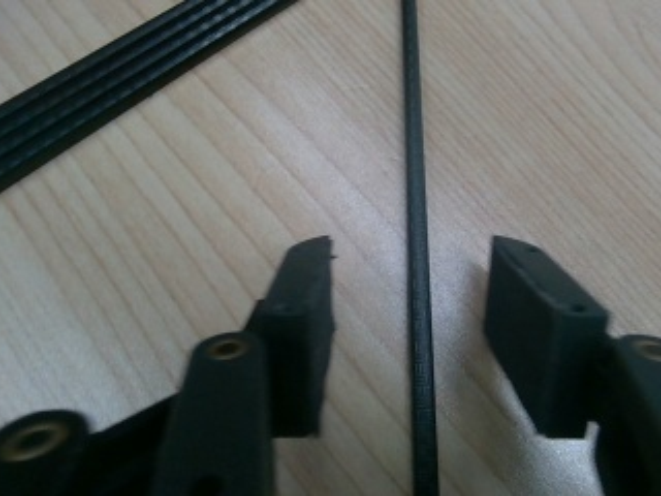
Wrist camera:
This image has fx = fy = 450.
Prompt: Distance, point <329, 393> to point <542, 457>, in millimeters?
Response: 50 mm

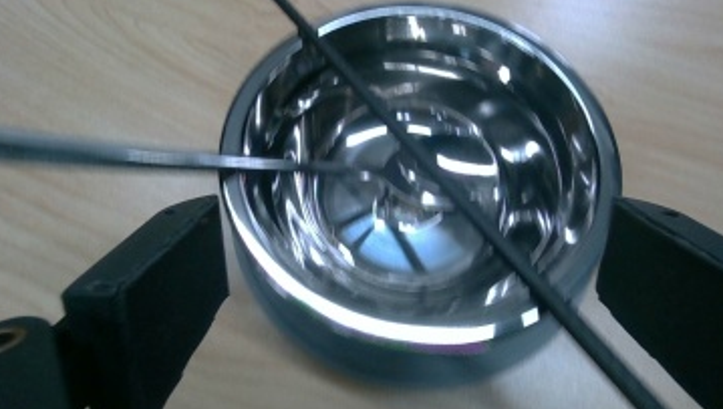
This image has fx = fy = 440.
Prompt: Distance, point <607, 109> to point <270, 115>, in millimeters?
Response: 166 mm

